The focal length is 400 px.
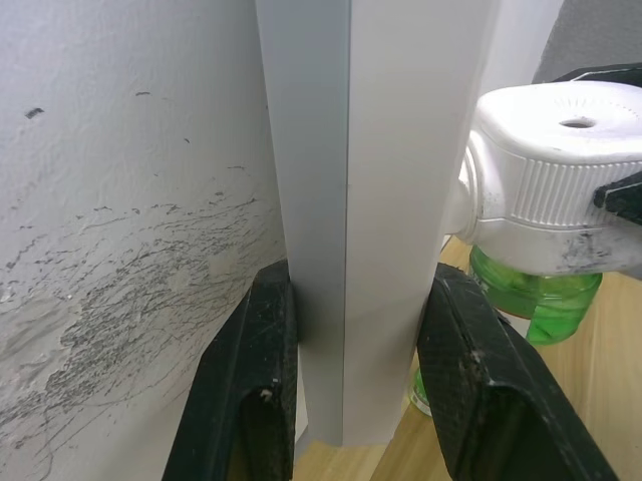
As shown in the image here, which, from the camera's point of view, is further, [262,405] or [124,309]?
[124,309]

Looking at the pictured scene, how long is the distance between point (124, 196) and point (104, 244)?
1.3 centimetres

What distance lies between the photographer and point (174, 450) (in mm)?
55

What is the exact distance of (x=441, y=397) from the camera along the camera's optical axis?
70 mm

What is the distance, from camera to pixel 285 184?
6.6 cm

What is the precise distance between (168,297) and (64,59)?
0.250 feet

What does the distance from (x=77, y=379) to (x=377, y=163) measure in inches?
4.33

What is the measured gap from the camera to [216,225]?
0.436ft

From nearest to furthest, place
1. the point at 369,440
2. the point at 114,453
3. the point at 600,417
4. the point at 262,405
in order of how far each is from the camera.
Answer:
the point at 262,405 → the point at 369,440 → the point at 114,453 → the point at 600,417

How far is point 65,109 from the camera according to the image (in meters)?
0.08

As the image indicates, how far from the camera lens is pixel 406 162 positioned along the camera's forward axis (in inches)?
2.42

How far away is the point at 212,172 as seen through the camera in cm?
12.0

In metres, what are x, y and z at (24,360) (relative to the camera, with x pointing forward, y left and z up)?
(0.100, 0.073, -0.031)

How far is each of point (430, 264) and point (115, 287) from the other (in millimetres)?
87

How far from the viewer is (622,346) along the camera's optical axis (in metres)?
0.40

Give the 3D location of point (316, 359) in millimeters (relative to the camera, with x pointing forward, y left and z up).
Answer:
(89, 1, -27)

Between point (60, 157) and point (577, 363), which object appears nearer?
point (60, 157)

